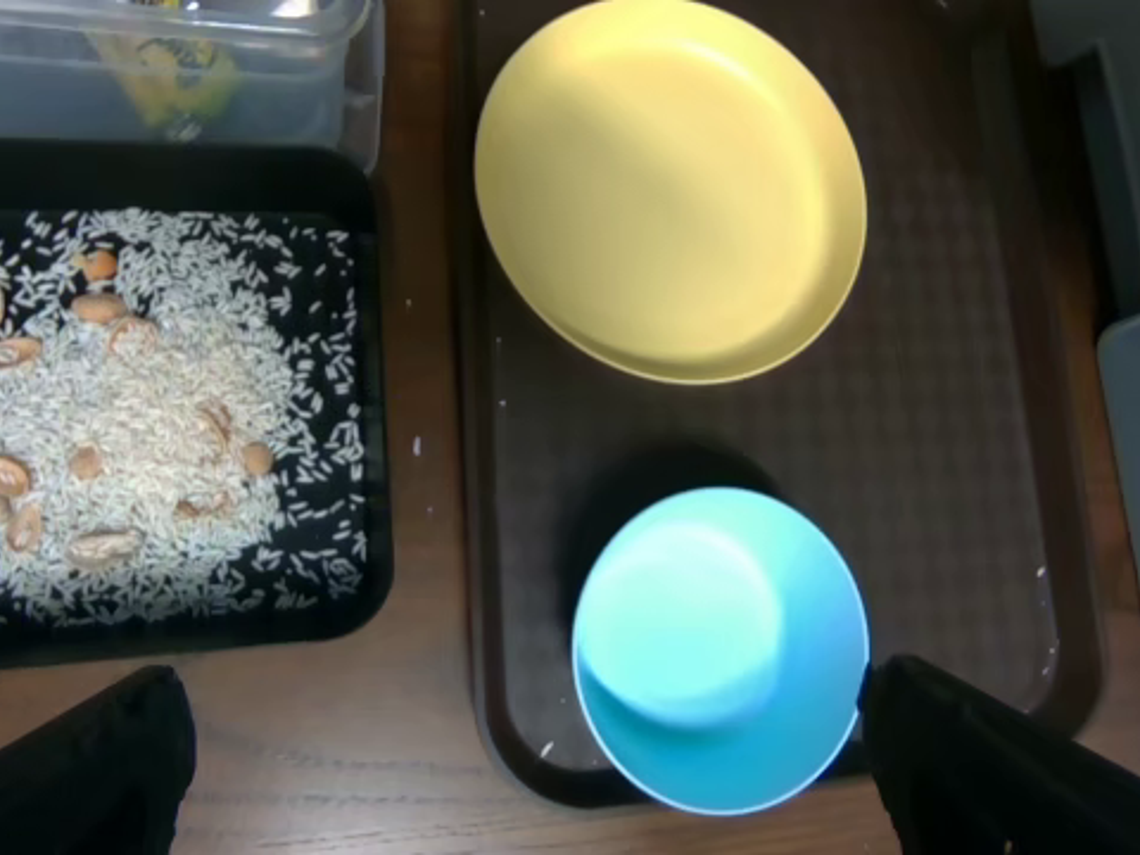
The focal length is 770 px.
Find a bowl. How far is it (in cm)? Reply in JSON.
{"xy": [718, 621], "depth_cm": 32.7}
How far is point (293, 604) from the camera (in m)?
0.30
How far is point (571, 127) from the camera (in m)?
0.36
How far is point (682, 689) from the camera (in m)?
0.32
